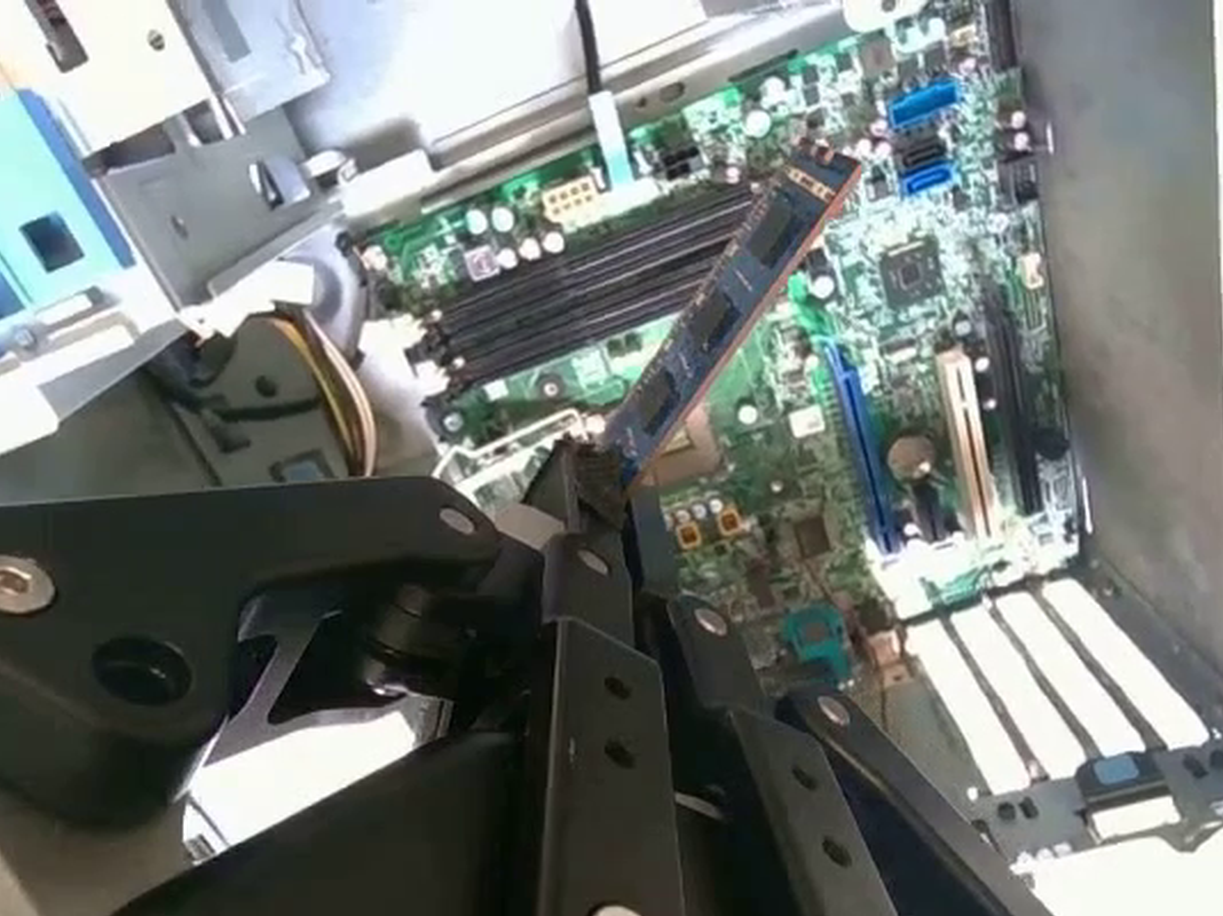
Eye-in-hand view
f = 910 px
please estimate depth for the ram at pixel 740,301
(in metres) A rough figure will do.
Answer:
0.14 metres
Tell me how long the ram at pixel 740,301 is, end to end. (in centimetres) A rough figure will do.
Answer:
6 centimetres
